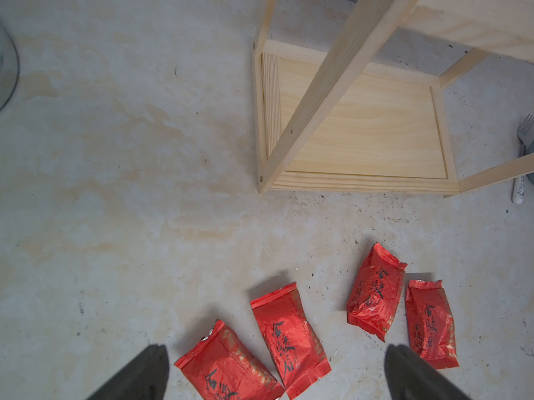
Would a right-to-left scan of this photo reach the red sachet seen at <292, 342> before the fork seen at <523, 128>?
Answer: no
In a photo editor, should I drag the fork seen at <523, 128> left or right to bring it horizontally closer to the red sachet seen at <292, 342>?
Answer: left
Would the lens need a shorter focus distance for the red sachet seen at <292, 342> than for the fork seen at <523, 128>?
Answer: yes
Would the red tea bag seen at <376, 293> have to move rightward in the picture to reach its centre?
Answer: no
